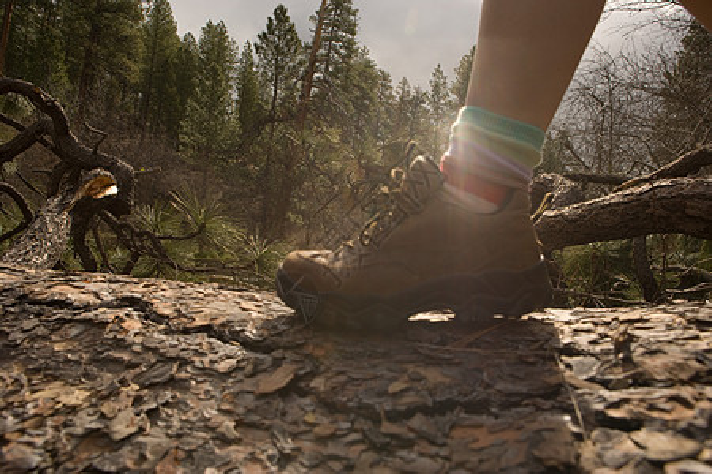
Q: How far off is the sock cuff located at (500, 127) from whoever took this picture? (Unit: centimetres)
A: About 46.3 cm.
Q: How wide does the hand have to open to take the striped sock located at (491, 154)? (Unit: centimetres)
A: About 10.0 cm.
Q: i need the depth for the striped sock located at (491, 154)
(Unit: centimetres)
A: About 47.0 cm.
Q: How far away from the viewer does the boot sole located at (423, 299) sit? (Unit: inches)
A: About 19.3 in.
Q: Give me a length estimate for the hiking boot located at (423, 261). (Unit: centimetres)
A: About 28.7 cm.
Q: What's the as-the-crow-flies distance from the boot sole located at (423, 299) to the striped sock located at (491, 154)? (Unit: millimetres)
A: About 169 mm.
